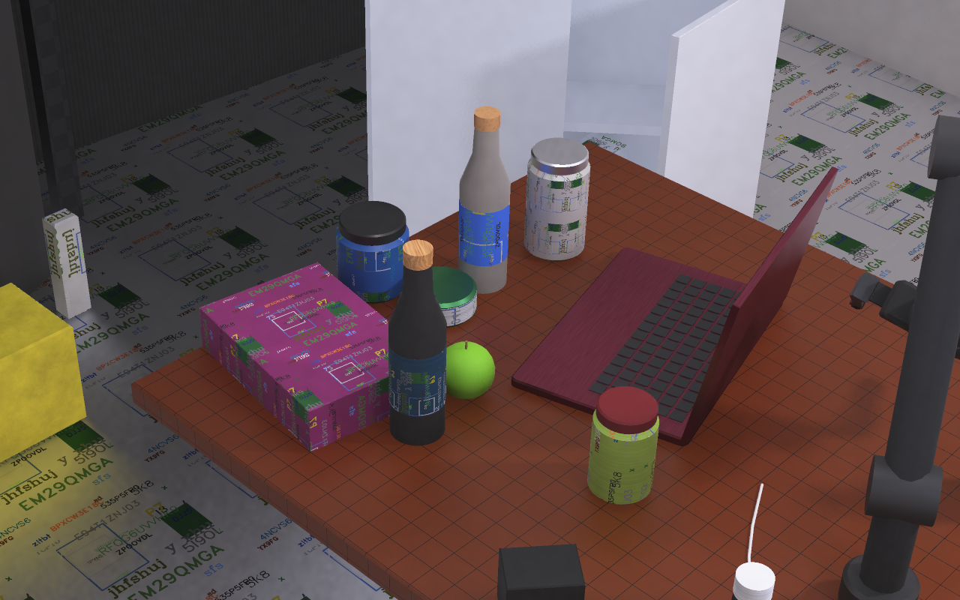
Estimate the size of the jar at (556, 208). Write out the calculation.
Actual span ≈ 15.2 cm
Endpoints: (554, 261), (560, 138)
Apparent span = √((560 − 554)² + (261 − 138)²) = 123 px
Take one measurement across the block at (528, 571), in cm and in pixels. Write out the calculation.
Actual span ≈ 7.7 cm
Endpoints: (498, 571), (582, 571)
Apparent span = 582 − 498 = 84 px
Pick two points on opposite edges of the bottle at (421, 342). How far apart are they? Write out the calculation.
Actual span ≈ 5.9 cm
Endpoints: (388, 342), (446, 342)
Apparent span = 446 − 388 = 58 px
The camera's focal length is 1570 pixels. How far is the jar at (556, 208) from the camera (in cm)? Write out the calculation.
Distance from the camera = focal length × actual span ÷ apparent span = 1570 × 15.2 ÷ 123 = 194.0 cm
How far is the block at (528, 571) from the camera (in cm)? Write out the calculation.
Distance from the camera = focal length × actual span ÷ apparent span = 1570 × 7.7 ÷ 84 = 143.9 cm
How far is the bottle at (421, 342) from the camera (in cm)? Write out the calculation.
Distance from the camera = focal length × actual span ÷ apparent span = 1570 × 5.9 ÷ 58 = 159.7 cm
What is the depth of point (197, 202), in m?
3.569
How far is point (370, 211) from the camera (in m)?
1.855
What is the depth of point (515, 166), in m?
2.692
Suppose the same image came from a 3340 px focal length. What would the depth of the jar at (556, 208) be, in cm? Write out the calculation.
Distance from the camera = focal length × actual span ÷ apparent span = 3340 × 15.2 ÷ 123 = 412.7 cm
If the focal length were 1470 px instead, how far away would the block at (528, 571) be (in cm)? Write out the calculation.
Distance from the camera = focal length × actual span ÷ apparent span = 1470 × 7.7 ÷ 84 = 134.8 cm
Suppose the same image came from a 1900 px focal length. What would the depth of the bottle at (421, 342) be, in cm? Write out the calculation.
Distance from the camera = focal length × actual span ÷ apparent span = 1900 × 5.9 ÷ 58 = 193.3 cm
